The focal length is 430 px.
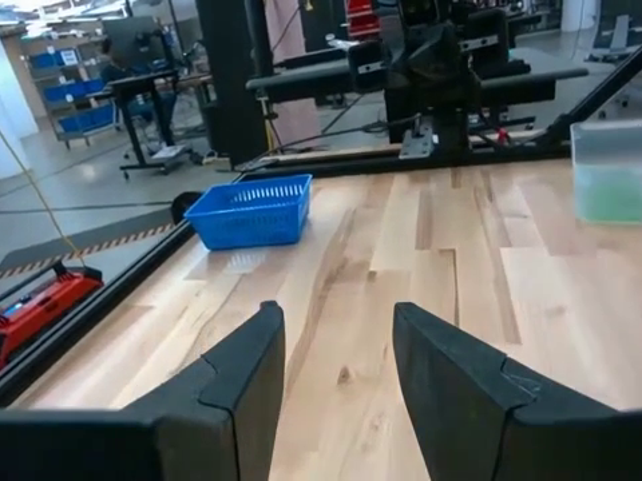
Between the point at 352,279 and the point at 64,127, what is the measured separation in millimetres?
6124

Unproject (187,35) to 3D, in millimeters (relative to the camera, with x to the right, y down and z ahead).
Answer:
(-1537, -2362, 4912)

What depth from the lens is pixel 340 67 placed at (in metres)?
1.065

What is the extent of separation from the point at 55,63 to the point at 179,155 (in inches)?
85.86

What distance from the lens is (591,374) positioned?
29.2 cm

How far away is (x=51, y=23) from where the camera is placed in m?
4.954

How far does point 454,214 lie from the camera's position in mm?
548

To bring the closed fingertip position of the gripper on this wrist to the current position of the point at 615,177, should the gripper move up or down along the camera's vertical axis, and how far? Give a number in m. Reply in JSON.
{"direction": "up", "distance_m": 0.083}

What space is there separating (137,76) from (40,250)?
189.9 centimetres

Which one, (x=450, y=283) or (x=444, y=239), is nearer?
(x=450, y=283)

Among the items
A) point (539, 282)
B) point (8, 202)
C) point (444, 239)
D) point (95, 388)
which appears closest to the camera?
point (95, 388)

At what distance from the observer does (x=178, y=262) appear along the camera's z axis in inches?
21.58

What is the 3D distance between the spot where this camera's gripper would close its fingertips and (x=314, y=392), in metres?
0.223

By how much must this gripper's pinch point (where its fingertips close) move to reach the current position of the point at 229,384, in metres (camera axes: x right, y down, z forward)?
(-0.019, 0.002, -0.045)

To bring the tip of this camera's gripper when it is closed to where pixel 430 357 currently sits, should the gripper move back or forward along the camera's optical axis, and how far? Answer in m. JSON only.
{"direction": "back", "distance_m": 0.027}

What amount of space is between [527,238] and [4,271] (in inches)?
130.85

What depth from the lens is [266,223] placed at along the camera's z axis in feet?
1.732

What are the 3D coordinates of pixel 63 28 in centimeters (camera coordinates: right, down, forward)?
(-307.3, -252.7, 499.6)

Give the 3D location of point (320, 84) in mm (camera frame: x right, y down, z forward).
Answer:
(-3, -389, 1087)

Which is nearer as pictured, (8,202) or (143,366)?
(143,366)

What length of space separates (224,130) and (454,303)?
11.351 feet

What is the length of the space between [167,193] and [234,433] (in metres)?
3.984

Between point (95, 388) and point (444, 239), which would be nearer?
point (95, 388)

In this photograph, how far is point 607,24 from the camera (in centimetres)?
386.6

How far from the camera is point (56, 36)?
196.96 inches

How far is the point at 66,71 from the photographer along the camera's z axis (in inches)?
202.61

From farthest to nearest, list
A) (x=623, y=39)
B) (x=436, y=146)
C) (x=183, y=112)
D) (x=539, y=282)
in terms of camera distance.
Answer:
(x=183, y=112) → (x=623, y=39) → (x=436, y=146) → (x=539, y=282)
